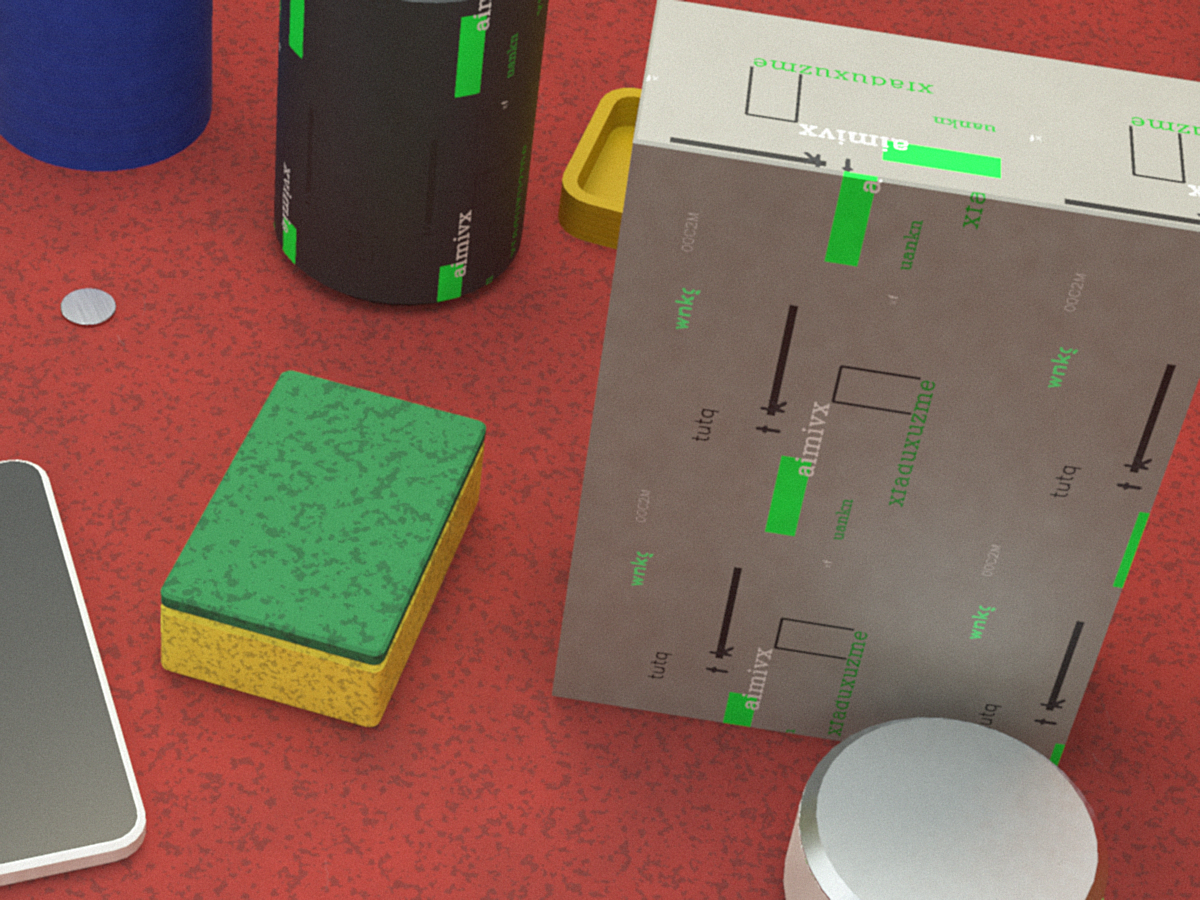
Query: Could you check if the sponge at (323, 548) is closer to the camera than 0.3m?
A: Yes
B: No
Result: B
Query: Which is closer to where the photo was taken from, point (375, 223) or point (11, 892)?
A: point (375, 223)
B: point (11, 892)
Result: B
Query: If you measured straight from point (1153, 669) to the sponge at (323, 548) with a ruler, what would you get?
A: 0.129m
B: 1.052m
C: 0.259m
D: 0.522m
Result: C
Query: At what distance from the camera does point (1153, 669) appear?
A: 0.790m
B: 0.474m
Result: A
Query: Checking: how far is the coin at (88, 308) from my camera right now?
A: 0.286m
B: 1.474m
C: 0.853m
D: 0.494m
Result: C
